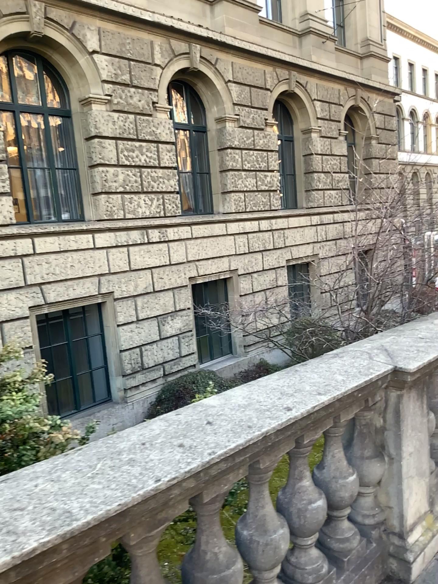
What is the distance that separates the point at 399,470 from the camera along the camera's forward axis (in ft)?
7.38

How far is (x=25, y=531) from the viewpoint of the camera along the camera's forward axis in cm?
96

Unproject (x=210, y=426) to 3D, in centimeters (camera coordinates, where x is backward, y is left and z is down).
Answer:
(-143, 2, 42)

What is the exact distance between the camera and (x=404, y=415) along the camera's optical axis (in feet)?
7.19

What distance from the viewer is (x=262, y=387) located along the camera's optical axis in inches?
71.0

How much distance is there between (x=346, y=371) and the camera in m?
1.97

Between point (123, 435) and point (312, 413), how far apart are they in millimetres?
664

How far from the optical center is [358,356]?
2.16 meters

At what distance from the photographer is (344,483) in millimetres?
2082

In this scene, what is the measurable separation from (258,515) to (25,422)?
3.22 feet

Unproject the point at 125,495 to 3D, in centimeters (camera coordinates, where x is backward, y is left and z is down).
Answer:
(-109, 21, 47)

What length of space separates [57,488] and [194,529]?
3.67ft

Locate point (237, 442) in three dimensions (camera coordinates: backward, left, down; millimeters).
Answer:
(-1347, -54, 438)

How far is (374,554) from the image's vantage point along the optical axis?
221cm

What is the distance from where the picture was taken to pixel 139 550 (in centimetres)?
130

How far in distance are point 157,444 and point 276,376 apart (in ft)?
2.53
